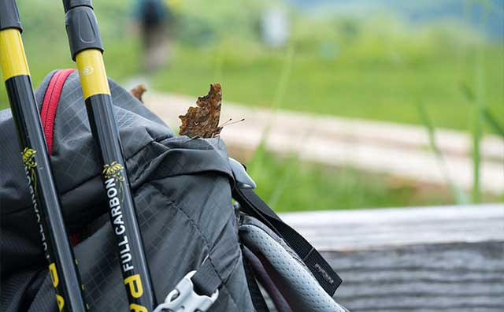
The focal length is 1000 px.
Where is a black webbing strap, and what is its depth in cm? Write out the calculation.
Location: (289, 238)
Edges: (235, 187), (338, 286)
Span in pixels = √((338 − 235)² + (286 − 187)²) = 143 px
Actual span ≈ 11.0 cm
Depth = focal length × actual span / span in pixels = 1000 × 11.0 / 143 = 76.9 cm
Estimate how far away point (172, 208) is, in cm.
71.0
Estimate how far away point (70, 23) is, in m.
0.702
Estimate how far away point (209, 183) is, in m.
0.716
